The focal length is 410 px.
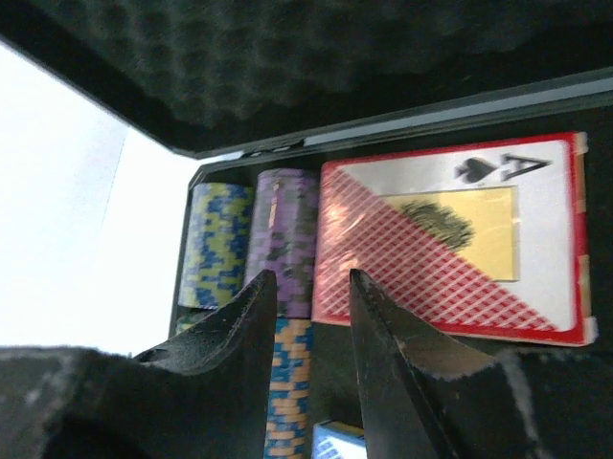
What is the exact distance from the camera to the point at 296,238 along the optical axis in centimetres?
18.5

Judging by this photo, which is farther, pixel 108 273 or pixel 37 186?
pixel 37 186

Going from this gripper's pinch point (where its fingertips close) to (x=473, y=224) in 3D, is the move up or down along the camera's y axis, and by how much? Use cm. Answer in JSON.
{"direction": "up", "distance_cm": 1.9}

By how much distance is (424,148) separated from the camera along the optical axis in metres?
0.165

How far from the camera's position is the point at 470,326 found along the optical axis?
131 millimetres

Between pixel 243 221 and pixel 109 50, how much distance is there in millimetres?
108

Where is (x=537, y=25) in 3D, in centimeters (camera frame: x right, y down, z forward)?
(7.7, -6.8, 13.5)

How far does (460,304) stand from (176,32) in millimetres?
165

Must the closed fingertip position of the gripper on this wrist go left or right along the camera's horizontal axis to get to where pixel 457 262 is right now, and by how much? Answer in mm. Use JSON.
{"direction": "right", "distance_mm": 49}

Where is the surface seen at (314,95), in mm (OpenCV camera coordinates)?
(4, -64, 196)

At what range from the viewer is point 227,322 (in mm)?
93

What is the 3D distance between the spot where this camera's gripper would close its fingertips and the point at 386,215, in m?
0.036

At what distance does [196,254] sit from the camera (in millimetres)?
219

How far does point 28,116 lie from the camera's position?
423mm

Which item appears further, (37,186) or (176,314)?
(37,186)

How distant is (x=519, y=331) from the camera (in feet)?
0.405

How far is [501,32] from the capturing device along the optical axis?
0.140 m

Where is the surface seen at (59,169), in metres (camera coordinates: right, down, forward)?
(-0.270, -0.065, 0.452)

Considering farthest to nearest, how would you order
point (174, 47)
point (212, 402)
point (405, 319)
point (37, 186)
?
point (37, 186), point (174, 47), point (405, 319), point (212, 402)

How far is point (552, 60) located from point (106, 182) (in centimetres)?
43.9

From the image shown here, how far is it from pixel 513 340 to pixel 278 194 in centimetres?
11.2

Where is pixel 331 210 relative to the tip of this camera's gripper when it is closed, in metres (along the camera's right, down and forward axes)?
(0.008, -0.025, 0.017)

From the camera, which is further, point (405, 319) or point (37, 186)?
point (37, 186)

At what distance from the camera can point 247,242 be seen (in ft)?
0.724

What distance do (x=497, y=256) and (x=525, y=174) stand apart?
1.10 inches

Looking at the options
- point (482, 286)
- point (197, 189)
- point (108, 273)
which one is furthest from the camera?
point (108, 273)

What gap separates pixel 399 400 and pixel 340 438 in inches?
4.19
